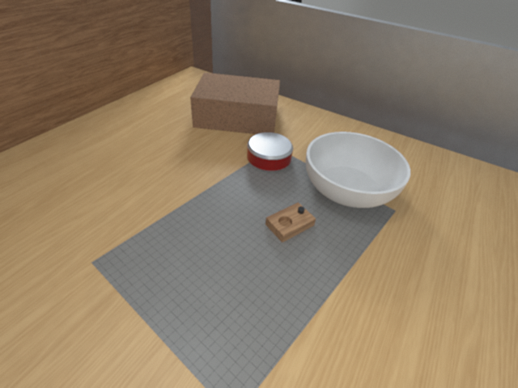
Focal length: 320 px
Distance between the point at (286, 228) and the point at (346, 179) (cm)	18.0 cm
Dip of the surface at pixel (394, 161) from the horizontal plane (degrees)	81°
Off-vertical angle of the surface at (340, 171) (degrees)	90°
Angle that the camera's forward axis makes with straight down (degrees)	47°
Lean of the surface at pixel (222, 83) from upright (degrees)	90°
